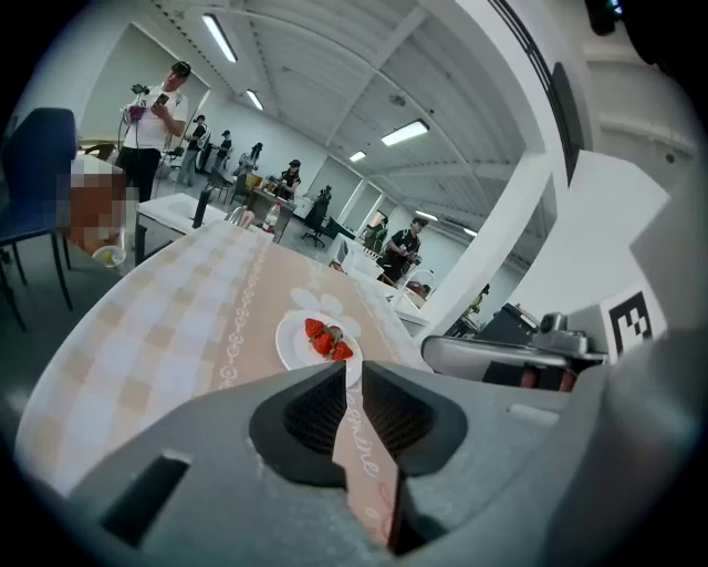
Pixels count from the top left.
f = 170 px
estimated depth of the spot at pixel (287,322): 10.5 inches
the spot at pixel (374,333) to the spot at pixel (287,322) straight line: 8.5 inches
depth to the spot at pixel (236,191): 114.5 inches
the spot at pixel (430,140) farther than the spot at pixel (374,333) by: 68.3 inches
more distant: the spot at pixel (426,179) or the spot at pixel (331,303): the spot at pixel (426,179)
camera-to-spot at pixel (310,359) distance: 9.3 inches
